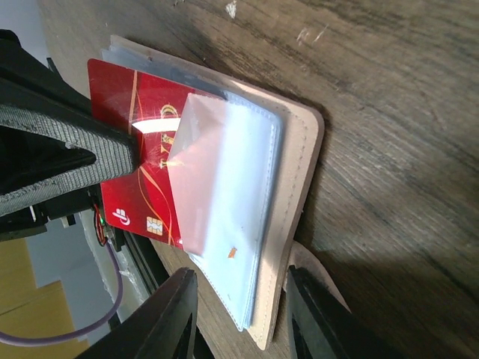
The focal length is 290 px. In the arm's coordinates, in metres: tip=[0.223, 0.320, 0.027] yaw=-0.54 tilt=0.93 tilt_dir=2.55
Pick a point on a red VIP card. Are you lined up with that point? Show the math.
Red VIP card: pixel (138, 102)
Spot straight below the gripper: (268, 271)
Offset right in the image ~ -0.052 m
Offset up in the image ~ 0.053 m
Image right, in the arm's axes = (cos(yaw), sin(yaw)) = (cos(-0.54), sin(-0.54)) = (0.858, -0.514)
Image up, in the arm's axes = (-sin(yaw), cos(yaw)) = (0.514, 0.858)
Move = offset right * image right + offset up * image up = -0.052 * (0.858, -0.514) + 0.053 * (0.514, 0.858) = (-0.017, 0.072) m
Target = tip + move = (0.223, 0.320) + (-0.017, 0.072) = (0.206, 0.392) m
Length of the move = sqrt((-0.017)**2 + 0.072**2) = 0.074 m
Lined up (within 0.02 m)? 0.074 >= 0.02, so no
